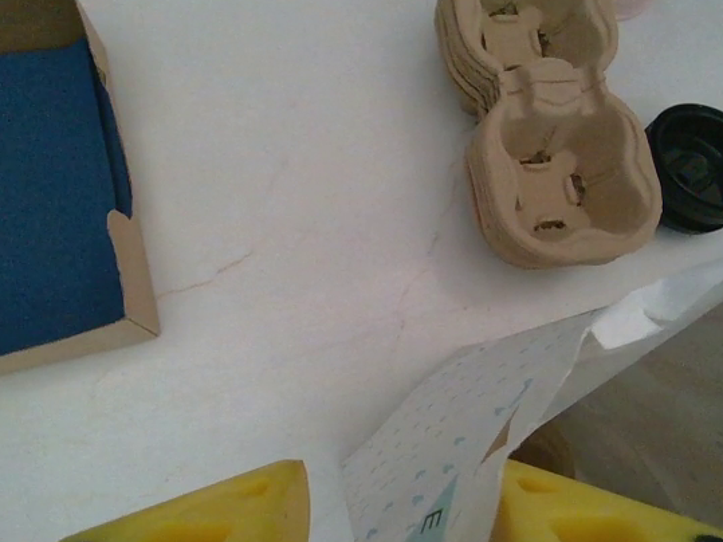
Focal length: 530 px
* **the spot at <325, 285>/the spot at <437, 55> farther from lens:** The spot at <437, 55>.
* **the spot at <154, 200> camera depth:** 13.6 inches.
* **straight-line distance the spot at <97, 369> to the spot at <325, 285>:** 5.7 inches.
